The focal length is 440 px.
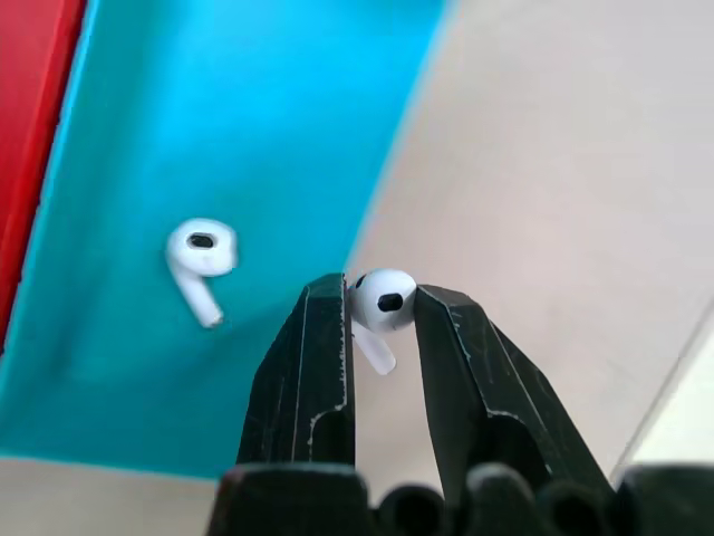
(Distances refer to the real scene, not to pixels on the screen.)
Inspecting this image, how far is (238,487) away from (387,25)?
11.3 centimetres

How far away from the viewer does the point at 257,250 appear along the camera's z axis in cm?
12.4

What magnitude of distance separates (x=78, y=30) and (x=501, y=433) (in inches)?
4.31

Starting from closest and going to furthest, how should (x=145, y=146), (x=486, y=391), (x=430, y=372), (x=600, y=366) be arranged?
1. (x=486, y=391)
2. (x=430, y=372)
3. (x=145, y=146)
4. (x=600, y=366)

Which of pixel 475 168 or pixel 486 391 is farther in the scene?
pixel 475 168

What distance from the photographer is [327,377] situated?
63 millimetres

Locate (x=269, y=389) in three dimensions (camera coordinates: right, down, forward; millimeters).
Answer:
(-12, 18, 64)

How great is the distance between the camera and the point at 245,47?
11.1cm

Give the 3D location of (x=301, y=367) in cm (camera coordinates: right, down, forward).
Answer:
(-0.7, 1.5, 6.5)

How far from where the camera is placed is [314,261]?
0.128m

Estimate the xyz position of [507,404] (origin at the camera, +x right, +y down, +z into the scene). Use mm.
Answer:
(22, 20, 63)

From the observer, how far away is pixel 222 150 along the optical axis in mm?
117

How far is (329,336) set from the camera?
71 mm

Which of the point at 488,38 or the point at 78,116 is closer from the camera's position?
the point at 78,116

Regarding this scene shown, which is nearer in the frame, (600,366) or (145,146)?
(145,146)

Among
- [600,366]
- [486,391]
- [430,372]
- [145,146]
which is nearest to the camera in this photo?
[486,391]

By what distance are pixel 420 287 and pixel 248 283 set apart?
0.173 ft

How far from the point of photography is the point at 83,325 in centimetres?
11.8

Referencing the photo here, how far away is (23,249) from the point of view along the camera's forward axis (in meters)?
0.097

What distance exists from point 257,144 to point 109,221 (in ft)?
0.140

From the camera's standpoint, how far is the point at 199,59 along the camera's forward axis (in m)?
0.110

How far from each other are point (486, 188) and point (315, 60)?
0.203ft

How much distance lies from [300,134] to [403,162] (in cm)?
3.0
